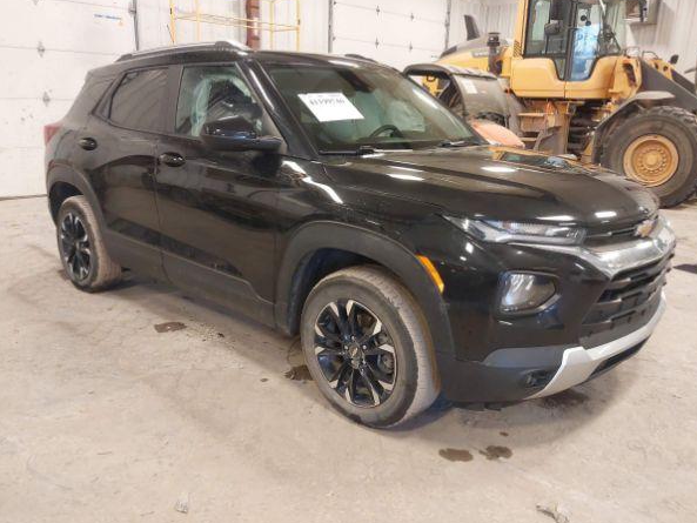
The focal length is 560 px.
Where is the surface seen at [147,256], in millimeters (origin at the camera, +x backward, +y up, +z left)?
(-3186, 26, 1142)

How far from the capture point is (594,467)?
6.87 ft

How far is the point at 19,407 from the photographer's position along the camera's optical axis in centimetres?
243

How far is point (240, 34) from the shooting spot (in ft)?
31.6

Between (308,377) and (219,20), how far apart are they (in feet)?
26.4

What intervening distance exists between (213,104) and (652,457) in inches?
98.4

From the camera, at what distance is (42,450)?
7.03 ft

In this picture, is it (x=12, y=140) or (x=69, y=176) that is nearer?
(x=69, y=176)

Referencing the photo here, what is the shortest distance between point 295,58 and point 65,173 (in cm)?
186

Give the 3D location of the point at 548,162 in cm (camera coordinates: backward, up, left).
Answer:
(-252, 45, -90)

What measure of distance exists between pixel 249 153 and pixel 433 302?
110 centimetres

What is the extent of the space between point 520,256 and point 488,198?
24 cm

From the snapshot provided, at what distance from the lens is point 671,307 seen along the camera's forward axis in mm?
3747

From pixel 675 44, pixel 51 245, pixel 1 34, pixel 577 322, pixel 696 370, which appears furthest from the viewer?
pixel 675 44

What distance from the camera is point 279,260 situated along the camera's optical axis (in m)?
2.45

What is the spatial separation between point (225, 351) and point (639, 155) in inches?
242

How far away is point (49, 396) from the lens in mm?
2521

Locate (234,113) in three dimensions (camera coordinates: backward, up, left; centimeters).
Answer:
(-265, 70, 54)

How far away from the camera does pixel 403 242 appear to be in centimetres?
200

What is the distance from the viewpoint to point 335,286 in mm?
2285

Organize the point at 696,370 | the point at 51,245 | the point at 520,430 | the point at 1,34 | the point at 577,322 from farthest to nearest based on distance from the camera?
1. the point at 1,34
2. the point at 51,245
3. the point at 696,370
4. the point at 520,430
5. the point at 577,322

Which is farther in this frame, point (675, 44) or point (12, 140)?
point (675, 44)

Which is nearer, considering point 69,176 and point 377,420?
point 377,420
